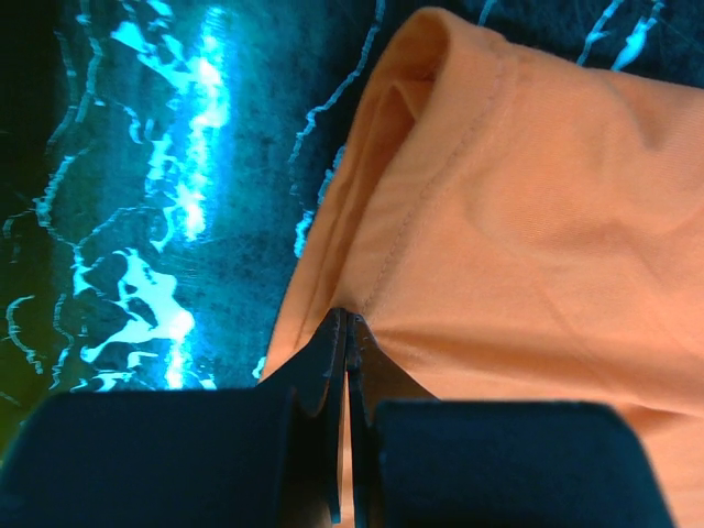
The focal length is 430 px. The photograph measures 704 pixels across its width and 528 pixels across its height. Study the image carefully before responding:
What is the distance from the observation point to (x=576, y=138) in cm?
11.5

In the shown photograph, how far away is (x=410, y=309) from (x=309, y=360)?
62mm

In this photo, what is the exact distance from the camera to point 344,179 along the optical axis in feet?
0.41

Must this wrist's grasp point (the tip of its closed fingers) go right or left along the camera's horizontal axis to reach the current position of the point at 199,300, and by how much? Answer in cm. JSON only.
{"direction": "left", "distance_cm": 5.2}

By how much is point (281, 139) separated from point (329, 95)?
1.8 centimetres

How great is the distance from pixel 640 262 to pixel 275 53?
136 mm

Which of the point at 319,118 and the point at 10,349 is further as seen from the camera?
the point at 10,349

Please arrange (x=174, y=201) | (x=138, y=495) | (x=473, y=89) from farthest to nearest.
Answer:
1. (x=174, y=201)
2. (x=473, y=89)
3. (x=138, y=495)

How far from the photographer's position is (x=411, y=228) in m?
0.13

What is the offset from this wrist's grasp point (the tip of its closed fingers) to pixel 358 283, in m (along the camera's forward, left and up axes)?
(-0.004, -0.003, 0.014)

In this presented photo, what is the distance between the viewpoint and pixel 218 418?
33 mm

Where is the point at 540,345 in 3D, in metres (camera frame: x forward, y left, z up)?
(0.170, -0.074, -0.031)

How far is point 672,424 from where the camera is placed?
20.2cm

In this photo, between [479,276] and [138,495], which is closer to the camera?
[138,495]

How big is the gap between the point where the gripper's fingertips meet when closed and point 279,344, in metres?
0.03

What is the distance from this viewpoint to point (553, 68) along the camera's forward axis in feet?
0.33

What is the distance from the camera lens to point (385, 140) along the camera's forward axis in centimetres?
11.8

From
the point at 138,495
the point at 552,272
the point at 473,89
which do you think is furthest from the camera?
the point at 552,272

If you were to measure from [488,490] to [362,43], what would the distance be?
104mm

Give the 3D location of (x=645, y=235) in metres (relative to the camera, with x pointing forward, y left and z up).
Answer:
(0.141, -0.097, 0.011)

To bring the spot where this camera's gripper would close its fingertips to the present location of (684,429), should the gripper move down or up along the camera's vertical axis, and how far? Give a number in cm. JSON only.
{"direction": "down", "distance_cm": 5.9}

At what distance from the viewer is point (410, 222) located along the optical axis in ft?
0.43

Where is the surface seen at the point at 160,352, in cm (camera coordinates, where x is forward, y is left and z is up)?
(16.2, 7.3, -3.2)

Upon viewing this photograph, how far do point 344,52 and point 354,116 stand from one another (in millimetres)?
16

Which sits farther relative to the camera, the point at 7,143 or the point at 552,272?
the point at 552,272

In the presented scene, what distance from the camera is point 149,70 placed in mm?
106

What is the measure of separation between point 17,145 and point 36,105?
0.01m
